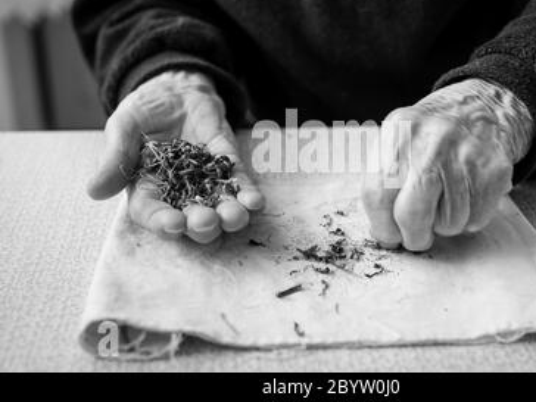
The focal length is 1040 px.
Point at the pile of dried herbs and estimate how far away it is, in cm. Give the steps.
Pixel: (187, 173)
Edges: (140, 156), (237, 190)
Size in the image = √((237 - 140)² + (190 - 156)²) = 103 px
Actual size ≈ 7.3 cm
Distance = focal length × actual size / size in the image = 1040 × 7.3 / 103 = 73.7 cm
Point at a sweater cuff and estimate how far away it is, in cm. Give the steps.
Pixel: (189, 65)
Edges: (134, 67), (245, 94)
Size in the image = √((245 - 134)² + (94 - 67)²) = 114 px
Actual size ≈ 9.4 cm
Distance = focal length × actual size / size in the image = 1040 × 9.4 / 114 = 85.8 cm
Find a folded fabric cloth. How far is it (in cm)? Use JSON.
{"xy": [323, 280], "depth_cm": 68.3}
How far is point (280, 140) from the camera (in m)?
0.86
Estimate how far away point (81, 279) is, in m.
0.69
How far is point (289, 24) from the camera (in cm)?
91.8
